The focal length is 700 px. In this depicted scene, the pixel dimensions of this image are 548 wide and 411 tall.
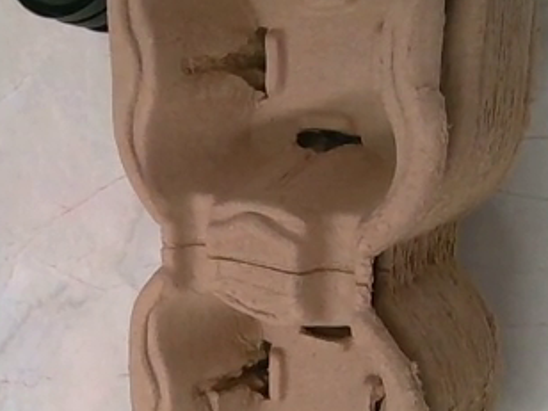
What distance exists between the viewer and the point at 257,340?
0.819ft

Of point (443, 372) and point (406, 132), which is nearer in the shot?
point (406, 132)

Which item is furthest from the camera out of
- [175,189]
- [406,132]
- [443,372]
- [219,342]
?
[219,342]

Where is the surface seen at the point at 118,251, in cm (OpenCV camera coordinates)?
(-8.4, 2.5, 37.1)

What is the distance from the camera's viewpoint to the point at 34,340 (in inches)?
16.83

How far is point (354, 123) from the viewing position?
8.44 inches

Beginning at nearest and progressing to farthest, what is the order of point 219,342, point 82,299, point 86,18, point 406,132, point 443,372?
point 406,132
point 443,372
point 219,342
point 86,18
point 82,299

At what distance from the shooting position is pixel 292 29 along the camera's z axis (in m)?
0.222

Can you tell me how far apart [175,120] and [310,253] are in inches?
2.51

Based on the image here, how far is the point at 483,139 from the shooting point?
0.579 ft

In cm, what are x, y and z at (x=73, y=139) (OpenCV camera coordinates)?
(-11.0, -3.6, 37.9)

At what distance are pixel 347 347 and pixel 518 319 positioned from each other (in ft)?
0.225

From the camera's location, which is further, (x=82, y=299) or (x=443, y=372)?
(x=82, y=299)

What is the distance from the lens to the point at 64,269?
39.9cm

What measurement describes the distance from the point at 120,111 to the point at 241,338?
0.297ft

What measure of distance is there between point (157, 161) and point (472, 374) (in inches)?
4.36

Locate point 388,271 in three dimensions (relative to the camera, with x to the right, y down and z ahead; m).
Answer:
(0.030, 0.017, 0.186)

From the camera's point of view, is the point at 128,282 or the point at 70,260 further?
the point at 70,260

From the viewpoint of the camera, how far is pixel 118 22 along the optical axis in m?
0.207

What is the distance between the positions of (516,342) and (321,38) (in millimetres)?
130

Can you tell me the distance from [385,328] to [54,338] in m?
0.295

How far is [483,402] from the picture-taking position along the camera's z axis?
206 mm

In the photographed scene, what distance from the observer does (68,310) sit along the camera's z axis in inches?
15.88
